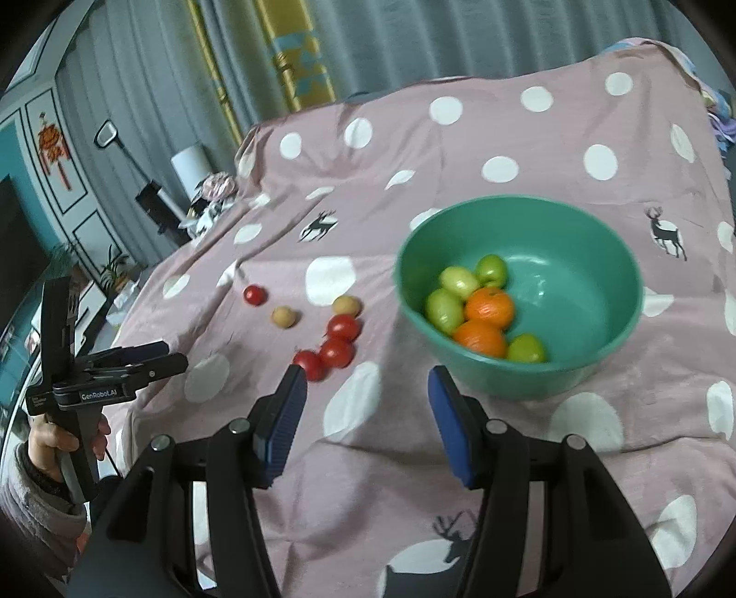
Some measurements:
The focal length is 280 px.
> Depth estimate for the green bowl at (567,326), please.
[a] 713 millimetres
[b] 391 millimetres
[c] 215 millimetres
c
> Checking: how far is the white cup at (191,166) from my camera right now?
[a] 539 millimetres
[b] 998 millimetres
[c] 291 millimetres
b
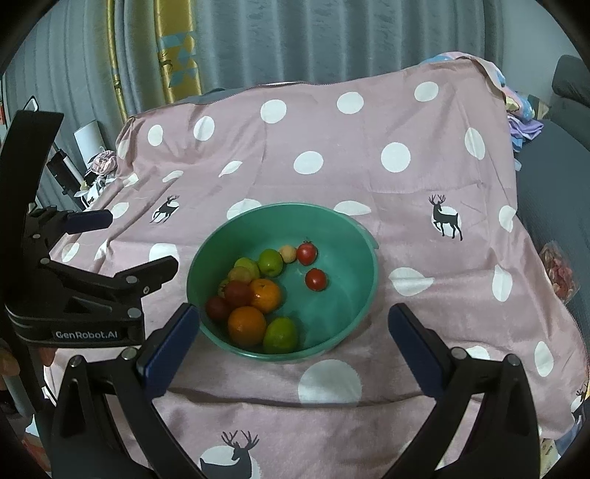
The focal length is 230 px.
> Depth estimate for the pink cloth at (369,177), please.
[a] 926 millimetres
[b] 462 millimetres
b
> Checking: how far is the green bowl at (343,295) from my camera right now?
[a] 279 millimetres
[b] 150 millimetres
a
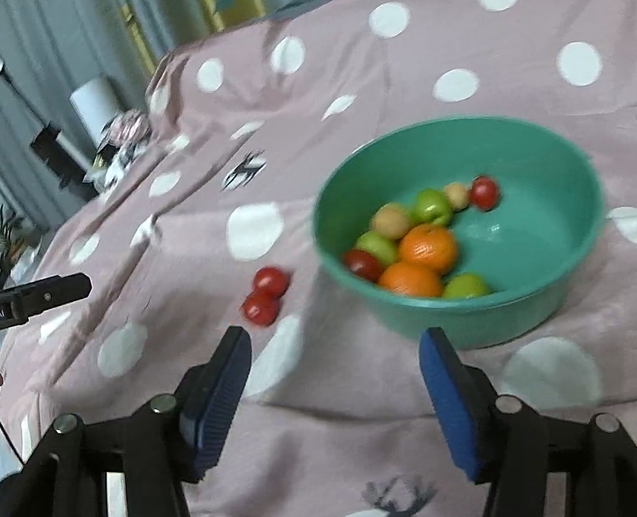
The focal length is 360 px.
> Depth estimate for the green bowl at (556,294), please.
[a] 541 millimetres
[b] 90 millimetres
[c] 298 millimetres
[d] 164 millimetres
d
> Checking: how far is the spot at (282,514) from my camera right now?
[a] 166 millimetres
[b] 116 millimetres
a
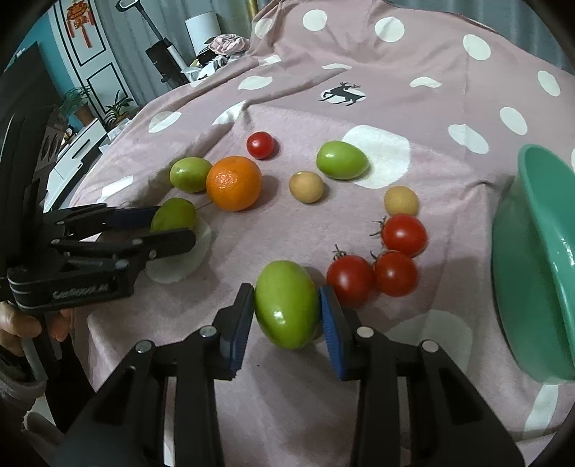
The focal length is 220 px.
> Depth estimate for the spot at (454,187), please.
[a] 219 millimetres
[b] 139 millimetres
b
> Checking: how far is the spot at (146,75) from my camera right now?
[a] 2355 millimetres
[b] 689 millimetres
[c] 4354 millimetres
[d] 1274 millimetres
d
